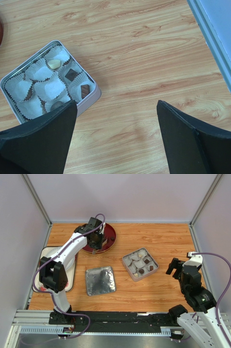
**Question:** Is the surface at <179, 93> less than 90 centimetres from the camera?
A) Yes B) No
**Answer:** A)

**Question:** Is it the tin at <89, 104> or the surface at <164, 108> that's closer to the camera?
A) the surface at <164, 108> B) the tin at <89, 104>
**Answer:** A)

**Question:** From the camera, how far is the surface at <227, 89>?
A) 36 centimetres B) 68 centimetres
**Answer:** A)

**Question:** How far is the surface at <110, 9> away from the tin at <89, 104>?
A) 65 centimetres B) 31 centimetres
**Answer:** B)

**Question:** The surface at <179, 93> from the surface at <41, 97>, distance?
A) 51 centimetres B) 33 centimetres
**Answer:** B)

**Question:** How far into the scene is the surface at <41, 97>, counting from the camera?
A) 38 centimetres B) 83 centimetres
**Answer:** A)

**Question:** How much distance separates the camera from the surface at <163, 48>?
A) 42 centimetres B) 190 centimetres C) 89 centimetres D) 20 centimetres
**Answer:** A)

